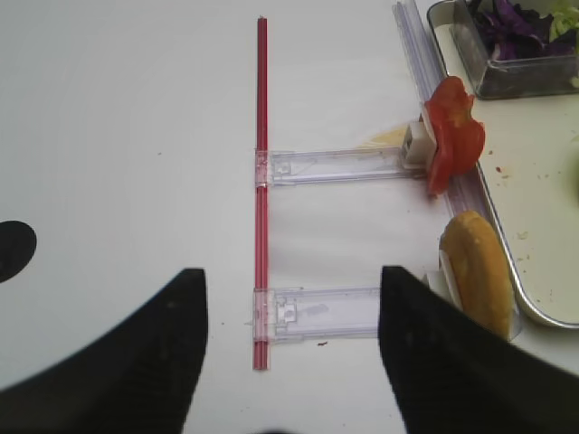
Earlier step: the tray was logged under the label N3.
Q: Looking at this photo, what's the depth of the spot at (x=276, y=385)? Use a full sentence.
A: The spot at (x=276, y=385) sits 30.1 centimetres from the camera.
Q: Between the spot at (x=186, y=252) and the spot at (x=479, y=281), which is at greater depth? Use a full sentence.
A: As for the spot at (x=186, y=252) and the spot at (x=479, y=281), the farther away is the spot at (x=186, y=252).
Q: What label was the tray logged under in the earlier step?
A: N3
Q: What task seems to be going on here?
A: Handling or sorting food-like items
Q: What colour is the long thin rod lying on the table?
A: The long thin rod is red.
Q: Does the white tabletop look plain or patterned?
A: Plain
